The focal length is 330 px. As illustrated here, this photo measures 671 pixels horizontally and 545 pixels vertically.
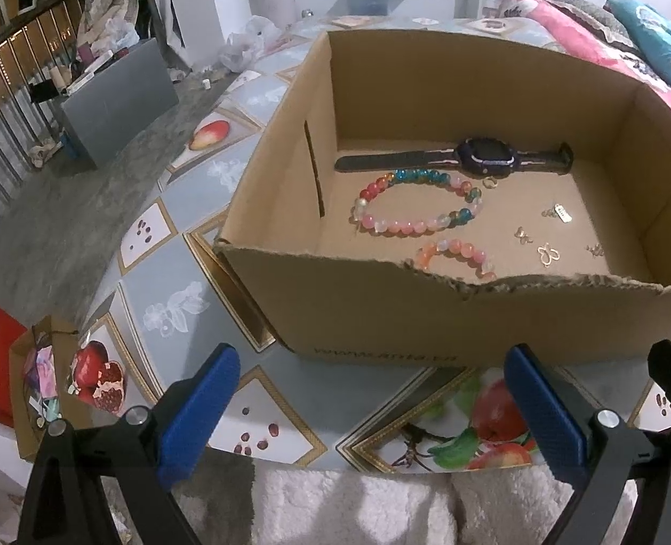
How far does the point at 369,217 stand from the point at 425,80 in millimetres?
130

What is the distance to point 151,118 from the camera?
4.327 feet

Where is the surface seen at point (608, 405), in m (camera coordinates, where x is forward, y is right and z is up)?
(0.149, 0.178, -0.093)

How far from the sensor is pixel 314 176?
0.214m

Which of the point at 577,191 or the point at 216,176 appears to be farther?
the point at 216,176

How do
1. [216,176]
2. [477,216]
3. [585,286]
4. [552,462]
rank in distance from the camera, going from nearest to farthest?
[552,462] → [585,286] → [477,216] → [216,176]

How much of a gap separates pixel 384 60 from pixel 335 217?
138 millimetres

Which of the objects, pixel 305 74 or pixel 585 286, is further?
pixel 305 74

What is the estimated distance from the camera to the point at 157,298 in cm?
23.4

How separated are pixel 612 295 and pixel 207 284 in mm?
245

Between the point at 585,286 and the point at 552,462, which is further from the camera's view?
the point at 585,286

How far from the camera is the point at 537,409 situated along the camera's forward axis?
0.075m

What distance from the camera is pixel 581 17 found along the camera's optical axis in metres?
0.458

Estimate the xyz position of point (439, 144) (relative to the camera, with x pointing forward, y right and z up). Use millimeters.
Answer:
(281, 96, 120)

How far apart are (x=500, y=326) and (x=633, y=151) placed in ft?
0.881

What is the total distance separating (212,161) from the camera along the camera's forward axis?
0.313m

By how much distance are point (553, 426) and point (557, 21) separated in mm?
877

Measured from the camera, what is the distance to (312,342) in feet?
0.535

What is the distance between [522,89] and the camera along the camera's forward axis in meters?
0.218

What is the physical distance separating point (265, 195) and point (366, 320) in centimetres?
6.6

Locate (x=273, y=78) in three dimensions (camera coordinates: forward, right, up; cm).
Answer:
(40.2, -9.4, 27.3)

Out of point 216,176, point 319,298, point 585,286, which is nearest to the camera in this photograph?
point 585,286

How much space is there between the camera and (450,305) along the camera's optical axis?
10.5 centimetres
